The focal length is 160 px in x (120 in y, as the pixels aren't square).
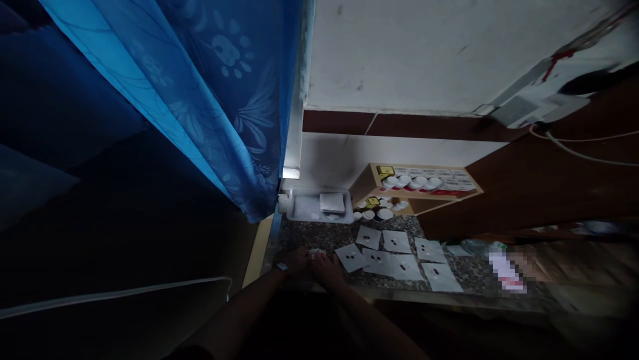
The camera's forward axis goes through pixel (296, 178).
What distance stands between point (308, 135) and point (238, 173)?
0.860ft

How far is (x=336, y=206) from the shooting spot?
0.685 m

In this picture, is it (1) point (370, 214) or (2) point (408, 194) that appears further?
(1) point (370, 214)

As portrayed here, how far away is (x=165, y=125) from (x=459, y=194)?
2.763 ft

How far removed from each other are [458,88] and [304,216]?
25.53 inches

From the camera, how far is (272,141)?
33.1 centimetres

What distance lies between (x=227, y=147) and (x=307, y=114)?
221 mm

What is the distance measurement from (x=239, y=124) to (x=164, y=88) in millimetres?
123

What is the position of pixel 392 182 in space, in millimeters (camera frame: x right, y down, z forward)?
(287, 14, 475)

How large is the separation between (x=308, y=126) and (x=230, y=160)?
237 millimetres

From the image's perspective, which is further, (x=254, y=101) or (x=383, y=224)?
(x=383, y=224)

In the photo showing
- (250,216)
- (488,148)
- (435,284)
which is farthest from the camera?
(250,216)

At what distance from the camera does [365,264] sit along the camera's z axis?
0.568m

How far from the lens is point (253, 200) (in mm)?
699

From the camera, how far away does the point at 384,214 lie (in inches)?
24.54

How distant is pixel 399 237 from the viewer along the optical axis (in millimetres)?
636

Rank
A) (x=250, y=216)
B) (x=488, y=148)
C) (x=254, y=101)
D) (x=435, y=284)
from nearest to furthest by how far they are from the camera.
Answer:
(x=254, y=101) → (x=488, y=148) → (x=435, y=284) → (x=250, y=216)

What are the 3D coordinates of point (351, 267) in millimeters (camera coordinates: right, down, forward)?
(192, 419, 561)

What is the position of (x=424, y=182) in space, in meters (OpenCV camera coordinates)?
(0.378, 0.015, 0.471)

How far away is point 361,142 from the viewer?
436 mm

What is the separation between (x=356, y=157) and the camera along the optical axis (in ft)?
1.658

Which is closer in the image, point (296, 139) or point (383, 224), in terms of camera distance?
point (296, 139)

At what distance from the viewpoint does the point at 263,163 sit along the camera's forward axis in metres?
0.396
